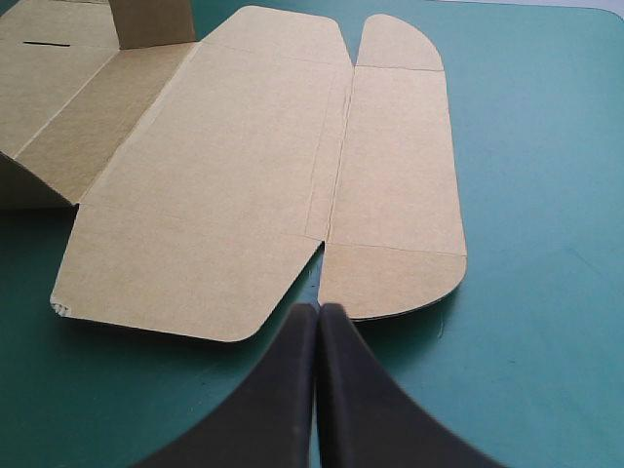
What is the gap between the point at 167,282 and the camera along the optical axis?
0.25 metres

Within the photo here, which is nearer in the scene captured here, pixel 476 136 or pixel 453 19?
pixel 476 136

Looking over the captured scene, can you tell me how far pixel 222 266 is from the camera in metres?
0.26

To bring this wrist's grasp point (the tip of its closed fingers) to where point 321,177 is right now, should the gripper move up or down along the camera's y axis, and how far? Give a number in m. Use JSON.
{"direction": "up", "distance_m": 0.053}

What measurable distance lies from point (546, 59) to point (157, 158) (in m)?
0.34

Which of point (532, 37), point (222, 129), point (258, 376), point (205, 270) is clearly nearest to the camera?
point (258, 376)

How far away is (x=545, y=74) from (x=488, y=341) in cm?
26.1

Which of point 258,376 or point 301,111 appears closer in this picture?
point 258,376

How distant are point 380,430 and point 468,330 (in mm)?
188

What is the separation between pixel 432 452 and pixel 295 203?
0.758 ft

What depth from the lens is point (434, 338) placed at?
0.779ft

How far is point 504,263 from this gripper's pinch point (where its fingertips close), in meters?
0.18

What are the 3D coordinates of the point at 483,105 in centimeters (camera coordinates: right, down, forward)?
(12.9, -7.9, 36.3)

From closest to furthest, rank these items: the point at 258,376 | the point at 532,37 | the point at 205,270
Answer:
the point at 258,376 → the point at 205,270 → the point at 532,37

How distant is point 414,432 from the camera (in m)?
0.07

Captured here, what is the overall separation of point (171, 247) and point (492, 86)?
27.5 centimetres

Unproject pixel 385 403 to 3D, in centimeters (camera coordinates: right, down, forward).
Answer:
(1.2, 3.0, 7.6)

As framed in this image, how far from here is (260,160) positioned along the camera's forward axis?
0.32m

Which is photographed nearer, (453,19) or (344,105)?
(344,105)

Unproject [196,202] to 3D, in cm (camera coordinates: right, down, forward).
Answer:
(-6.9, -0.5, 29.0)

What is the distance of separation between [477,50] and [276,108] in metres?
0.20

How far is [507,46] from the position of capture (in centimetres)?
44.0

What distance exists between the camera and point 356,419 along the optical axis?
71 millimetres

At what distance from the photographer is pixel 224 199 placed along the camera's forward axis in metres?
0.29

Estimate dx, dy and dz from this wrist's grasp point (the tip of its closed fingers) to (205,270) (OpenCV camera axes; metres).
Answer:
(-0.057, -0.001, 0.132)

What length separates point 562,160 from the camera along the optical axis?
0.33 metres

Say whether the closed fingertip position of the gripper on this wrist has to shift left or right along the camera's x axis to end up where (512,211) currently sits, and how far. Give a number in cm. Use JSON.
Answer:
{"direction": "right", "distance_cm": 12.4}
